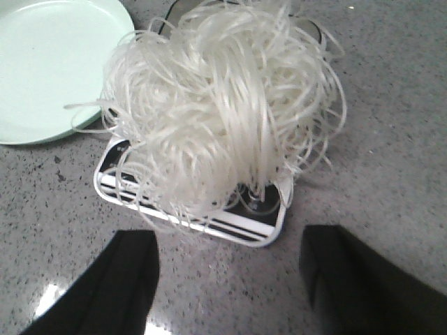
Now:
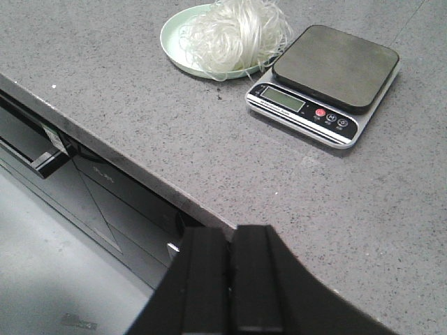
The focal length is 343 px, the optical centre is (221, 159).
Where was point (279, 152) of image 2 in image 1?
[172, 264]
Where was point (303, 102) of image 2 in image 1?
hidden
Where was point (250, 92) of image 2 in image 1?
[101, 168]
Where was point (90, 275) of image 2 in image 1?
hidden
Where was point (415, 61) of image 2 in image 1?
[348, 15]
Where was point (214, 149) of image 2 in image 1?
hidden
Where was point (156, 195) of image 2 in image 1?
out of view
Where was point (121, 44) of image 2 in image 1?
out of view
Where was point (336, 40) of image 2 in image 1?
hidden
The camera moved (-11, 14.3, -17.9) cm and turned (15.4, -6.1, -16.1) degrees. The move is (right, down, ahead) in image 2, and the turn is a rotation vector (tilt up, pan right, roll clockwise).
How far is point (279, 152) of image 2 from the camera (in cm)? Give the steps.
In image 1: (172, 264)
Lens distortion: small
Corrected for the turn = (172, 264) rotated by (-15.4, 6.1, 16.1) degrees = (161, 357)
Disparity in y = 357 − 152 = 205 px
Pixels from centre = 357 − 159 = 198 px
Depth = (focal length × move down − pixels from centre × move ahead) / disparity = (343 × 14.3 − 198 × (-17.9)) / 205 = (4904.9 − (-3544.2)) / 205 = 8449.1 / 205 = 41.2 cm
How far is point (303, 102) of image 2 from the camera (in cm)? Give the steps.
In image 1: hidden, so can't triangulate
Depth ≈ 43.3 cm
